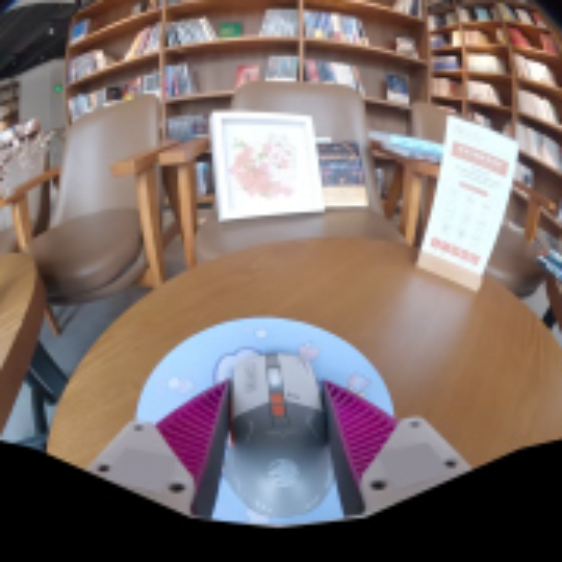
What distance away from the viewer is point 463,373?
0.211 m

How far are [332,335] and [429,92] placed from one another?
192.3cm

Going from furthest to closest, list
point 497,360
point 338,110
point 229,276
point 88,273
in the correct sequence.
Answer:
point 338,110
point 88,273
point 229,276
point 497,360

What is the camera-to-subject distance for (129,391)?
0.629 ft

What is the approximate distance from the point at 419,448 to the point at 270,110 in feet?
3.003

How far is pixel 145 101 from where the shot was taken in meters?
0.718

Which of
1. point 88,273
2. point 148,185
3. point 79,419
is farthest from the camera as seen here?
point 148,185

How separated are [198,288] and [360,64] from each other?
2.000 m

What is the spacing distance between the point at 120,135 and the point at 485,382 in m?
1.118

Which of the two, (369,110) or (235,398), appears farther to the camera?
(369,110)

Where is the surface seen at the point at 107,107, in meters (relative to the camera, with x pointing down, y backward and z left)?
(-0.652, -0.704, 0.650)

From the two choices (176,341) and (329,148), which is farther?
(329,148)

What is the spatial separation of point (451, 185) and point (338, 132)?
610 mm

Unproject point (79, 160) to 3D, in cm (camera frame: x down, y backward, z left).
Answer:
(-44.6, -72.5, 74.6)

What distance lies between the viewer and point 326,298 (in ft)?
0.985

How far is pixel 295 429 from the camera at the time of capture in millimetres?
137

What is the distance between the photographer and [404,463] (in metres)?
0.071

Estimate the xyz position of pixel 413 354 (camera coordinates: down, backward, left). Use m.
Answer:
(0.071, -0.235, -0.128)

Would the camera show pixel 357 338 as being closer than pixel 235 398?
No

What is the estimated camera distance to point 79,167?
2.403 ft

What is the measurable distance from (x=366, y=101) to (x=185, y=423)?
1956mm

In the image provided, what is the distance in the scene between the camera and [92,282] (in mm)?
524

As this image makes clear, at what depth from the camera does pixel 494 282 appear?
0.332 m
